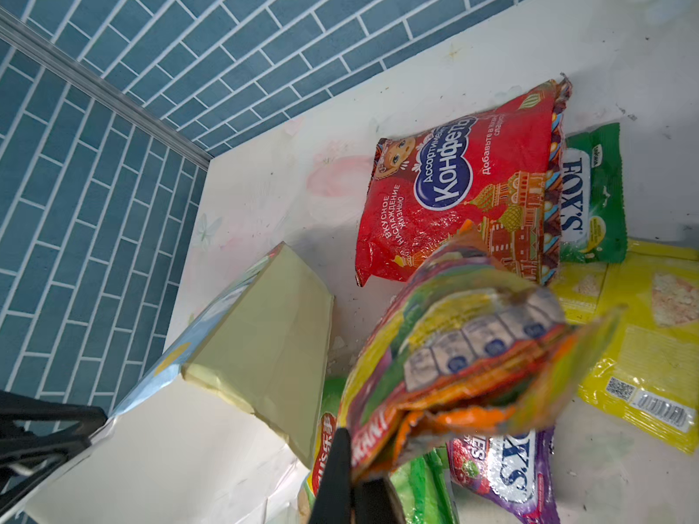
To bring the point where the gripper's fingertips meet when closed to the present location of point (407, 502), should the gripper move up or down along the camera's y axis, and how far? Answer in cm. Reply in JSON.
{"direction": "down", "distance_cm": 14.2}

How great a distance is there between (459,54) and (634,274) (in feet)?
1.281

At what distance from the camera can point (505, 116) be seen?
1.025 feet

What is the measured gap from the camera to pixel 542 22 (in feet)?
1.362

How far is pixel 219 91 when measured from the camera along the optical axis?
2.131 feet

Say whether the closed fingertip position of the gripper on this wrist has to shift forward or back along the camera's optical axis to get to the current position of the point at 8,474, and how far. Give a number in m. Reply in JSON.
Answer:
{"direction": "forward", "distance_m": 0.084}

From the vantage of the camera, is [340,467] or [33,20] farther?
[33,20]

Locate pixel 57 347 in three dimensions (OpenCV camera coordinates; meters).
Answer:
(-0.571, 0.155, 0.558)

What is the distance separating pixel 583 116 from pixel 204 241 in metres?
0.734

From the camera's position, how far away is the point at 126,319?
0.662m

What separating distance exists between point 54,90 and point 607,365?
0.957 m

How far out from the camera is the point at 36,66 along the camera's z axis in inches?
22.41

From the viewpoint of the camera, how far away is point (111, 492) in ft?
0.750

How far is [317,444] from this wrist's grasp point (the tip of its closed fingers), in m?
0.234

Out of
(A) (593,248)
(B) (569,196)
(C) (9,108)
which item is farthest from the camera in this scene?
(C) (9,108)

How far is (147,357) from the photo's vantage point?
2.263 ft

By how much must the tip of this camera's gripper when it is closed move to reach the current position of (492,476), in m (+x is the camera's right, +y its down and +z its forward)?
(0.123, 0.117, 0.154)

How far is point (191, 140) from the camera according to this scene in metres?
0.798

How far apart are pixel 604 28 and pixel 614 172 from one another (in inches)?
8.35

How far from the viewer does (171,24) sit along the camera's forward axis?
0.525 m

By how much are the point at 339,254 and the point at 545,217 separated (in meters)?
0.285

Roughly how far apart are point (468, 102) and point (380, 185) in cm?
19.0

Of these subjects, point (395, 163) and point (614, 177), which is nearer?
point (614, 177)

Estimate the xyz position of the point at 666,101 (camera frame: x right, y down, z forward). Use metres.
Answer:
(0.322, -0.152, 0.309)

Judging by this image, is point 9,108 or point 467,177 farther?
point 9,108

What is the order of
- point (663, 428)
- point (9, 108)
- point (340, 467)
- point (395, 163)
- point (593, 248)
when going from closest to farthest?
1. point (340, 467)
2. point (663, 428)
3. point (593, 248)
4. point (395, 163)
5. point (9, 108)

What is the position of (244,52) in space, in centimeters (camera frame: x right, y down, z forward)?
(-19.9, -37.0, 56.6)
